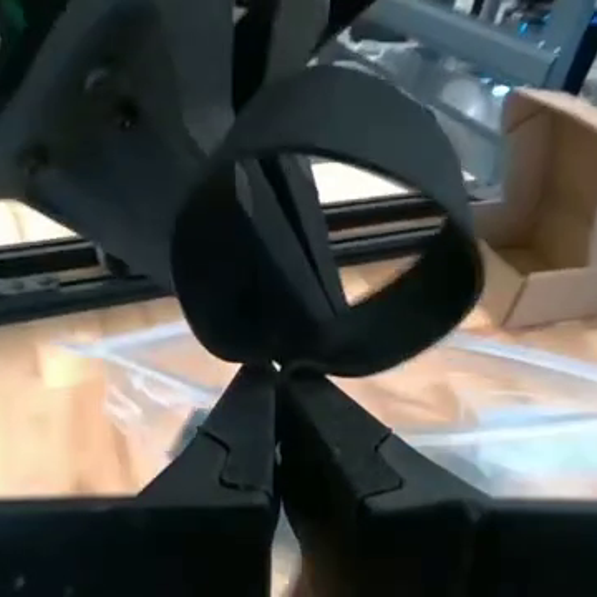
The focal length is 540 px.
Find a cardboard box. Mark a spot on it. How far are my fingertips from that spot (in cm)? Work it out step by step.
Where the fingertips would meet: pixel (286, 387), depth ≈ 10.9 cm
Cardboard box: pixel (561, 231), depth ≈ 43.9 cm
Ahead = object depth - fingertip depth = 43.9 - 10.9 = 33.0 cm
Right of the fingertips ≈ 25.9 cm
Down from the fingertips ≈ -7.1 cm
Distance = √(ahead² + right² + down²) = √(33.0² + 25.9² + (-7.1)²) = 42.5 cm
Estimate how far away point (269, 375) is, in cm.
9.5
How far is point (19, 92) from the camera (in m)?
0.089
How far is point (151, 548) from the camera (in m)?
0.035
